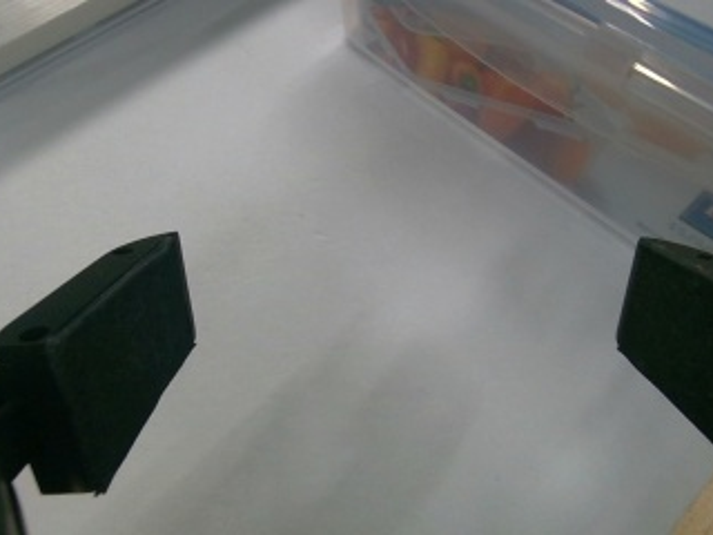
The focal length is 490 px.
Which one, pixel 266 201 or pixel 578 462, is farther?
pixel 266 201

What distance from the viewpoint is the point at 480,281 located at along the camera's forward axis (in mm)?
146

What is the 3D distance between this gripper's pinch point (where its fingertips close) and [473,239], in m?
0.049

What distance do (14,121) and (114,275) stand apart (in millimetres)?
161

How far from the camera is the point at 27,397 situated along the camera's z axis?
0.062m

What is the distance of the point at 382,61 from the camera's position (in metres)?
0.193

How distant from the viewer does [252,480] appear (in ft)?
0.405

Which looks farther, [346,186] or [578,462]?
[346,186]

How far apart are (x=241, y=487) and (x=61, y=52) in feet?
0.632

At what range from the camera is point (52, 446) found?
0.064 m

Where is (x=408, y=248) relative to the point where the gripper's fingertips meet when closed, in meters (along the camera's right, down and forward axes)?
(0.003, -0.008, 0.042)

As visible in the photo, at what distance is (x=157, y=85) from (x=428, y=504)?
18.2 centimetres

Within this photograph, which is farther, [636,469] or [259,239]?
[259,239]

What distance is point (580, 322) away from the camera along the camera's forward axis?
0.452 ft

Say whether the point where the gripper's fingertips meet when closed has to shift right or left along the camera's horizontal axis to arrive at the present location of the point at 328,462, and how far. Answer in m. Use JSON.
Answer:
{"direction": "left", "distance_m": 0.021}

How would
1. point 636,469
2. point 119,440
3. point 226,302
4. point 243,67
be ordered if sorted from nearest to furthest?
point 119,440, point 636,469, point 226,302, point 243,67

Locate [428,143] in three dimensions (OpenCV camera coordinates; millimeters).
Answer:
(26, -44, 173)

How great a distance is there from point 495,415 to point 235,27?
0.188m

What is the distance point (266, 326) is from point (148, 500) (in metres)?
0.053

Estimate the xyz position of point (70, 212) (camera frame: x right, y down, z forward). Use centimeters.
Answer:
(-9.8, -1.9, 16.8)

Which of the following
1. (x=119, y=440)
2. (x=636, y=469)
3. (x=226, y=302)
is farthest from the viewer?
(x=226, y=302)

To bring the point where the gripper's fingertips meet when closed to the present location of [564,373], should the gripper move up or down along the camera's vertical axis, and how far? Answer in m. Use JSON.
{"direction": "down", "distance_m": 0.027}

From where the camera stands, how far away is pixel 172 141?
18.1cm

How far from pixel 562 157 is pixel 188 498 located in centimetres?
14.5

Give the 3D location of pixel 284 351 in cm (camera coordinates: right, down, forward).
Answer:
(-2.1, 2.4, 14.0)

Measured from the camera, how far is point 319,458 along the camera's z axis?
0.125 meters

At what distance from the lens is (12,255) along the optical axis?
16.2 cm
